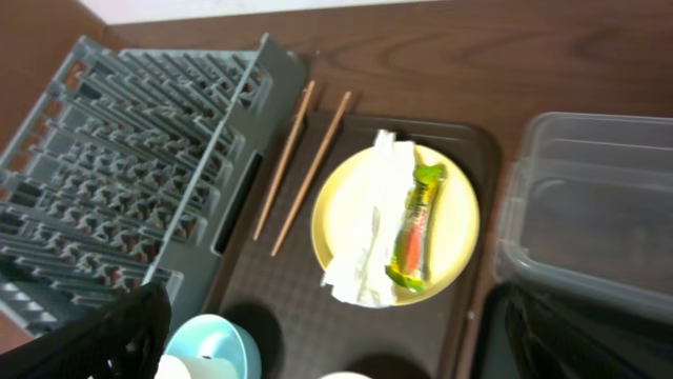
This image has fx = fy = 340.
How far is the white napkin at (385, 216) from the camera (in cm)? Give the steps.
Physical span ~ 18.7 cm
Edges: (353, 303), (413, 144)
Span in the image = sqrt((413 - 353)**2 + (303 - 144)**2) = 170 px
Distance = focal length * physical span / span in the image = 340 * 18.7 / 170 = 37.4 cm
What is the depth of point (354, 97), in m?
0.484
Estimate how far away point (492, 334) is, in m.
0.316
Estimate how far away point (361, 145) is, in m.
0.447
